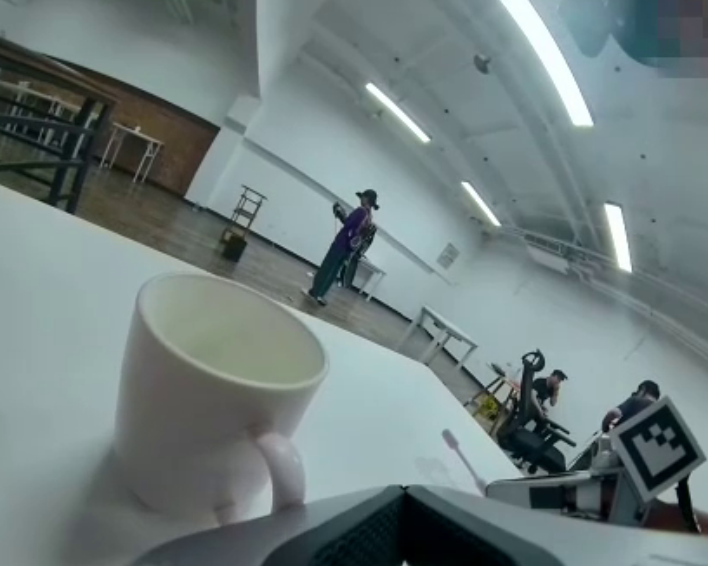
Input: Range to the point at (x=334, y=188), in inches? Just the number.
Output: 203.2
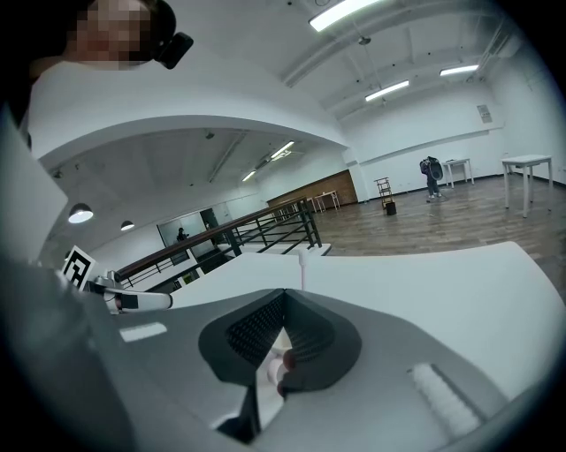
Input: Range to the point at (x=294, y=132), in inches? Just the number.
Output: 84.8
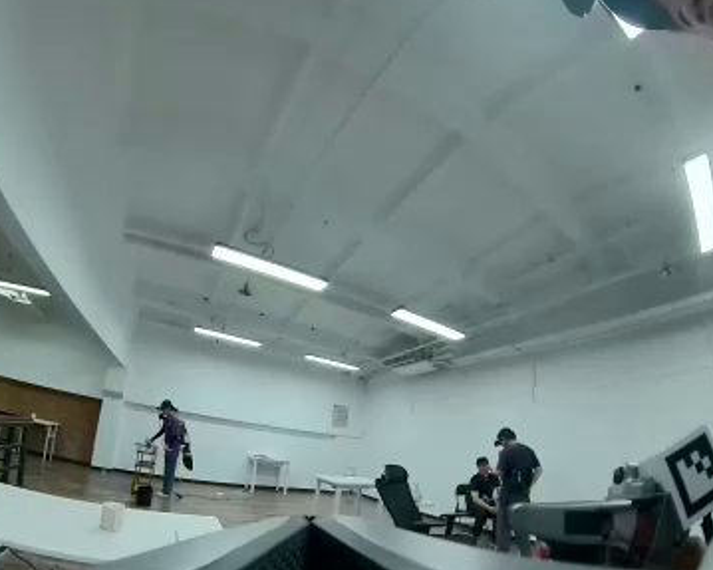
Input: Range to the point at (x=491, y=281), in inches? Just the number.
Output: 174.7
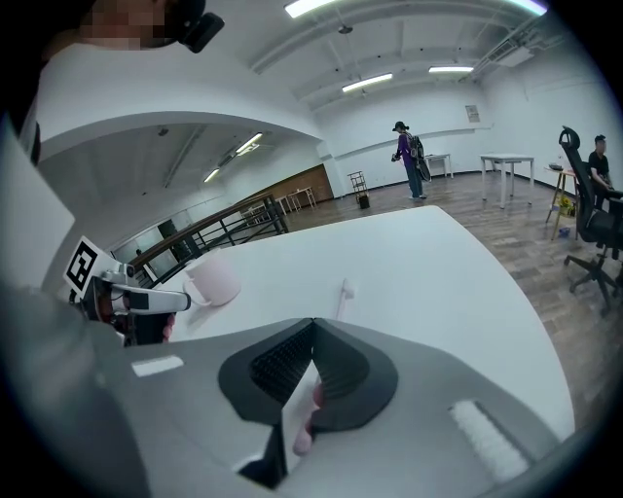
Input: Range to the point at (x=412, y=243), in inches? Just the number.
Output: 9.0
